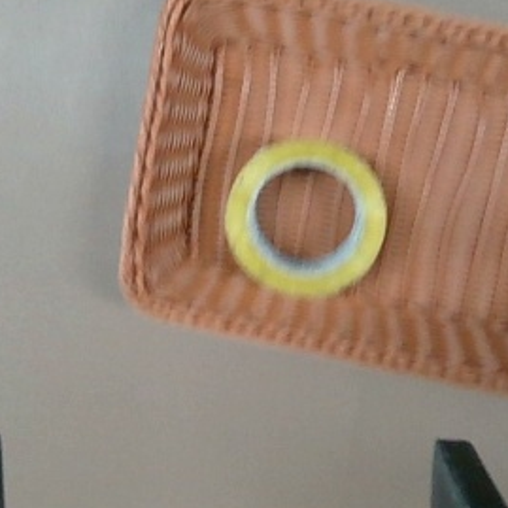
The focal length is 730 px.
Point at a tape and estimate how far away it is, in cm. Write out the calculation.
Pixel: (310, 278)
Edge pixels: (225, 219), (386, 219)
Apparent span = 386 - 225 = 161 px
Real span ≈ 11.8 cm
Distance from the camera = focal length × real span / apparent span = 730 × 11.8 / 161 = 53.5 cm
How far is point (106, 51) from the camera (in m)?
0.57
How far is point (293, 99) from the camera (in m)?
0.56
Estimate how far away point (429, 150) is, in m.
0.56
